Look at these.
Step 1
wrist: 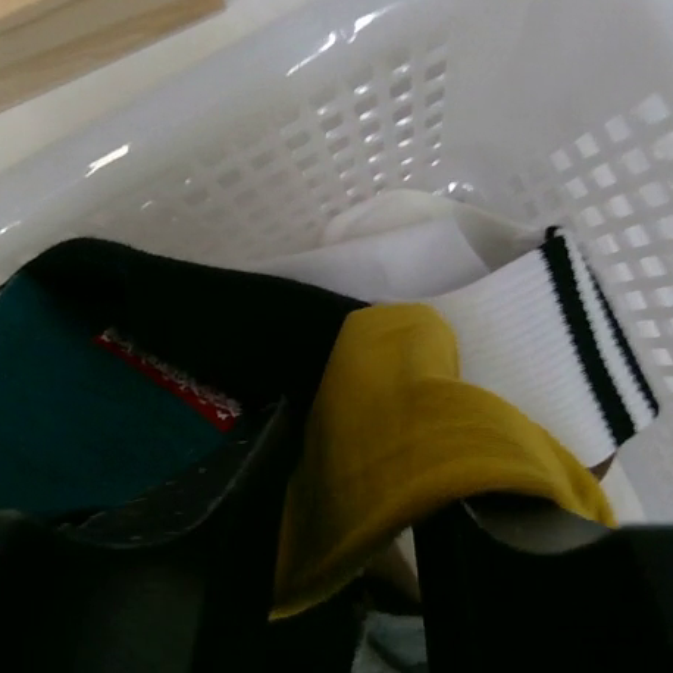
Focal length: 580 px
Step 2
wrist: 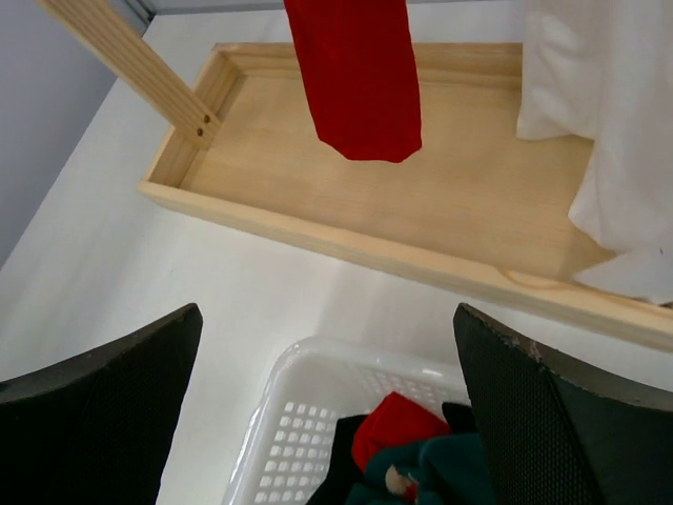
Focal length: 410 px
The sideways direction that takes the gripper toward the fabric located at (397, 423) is right.
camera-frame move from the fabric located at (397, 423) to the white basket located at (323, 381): 5.5 centimetres to the left, 3.1 centimetres up and 0.1 centimetres forward
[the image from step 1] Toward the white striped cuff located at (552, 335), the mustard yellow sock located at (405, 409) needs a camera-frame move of 4.5 centimetres to the right, 1.3 centimetres up and 5.0 centimetres forward.
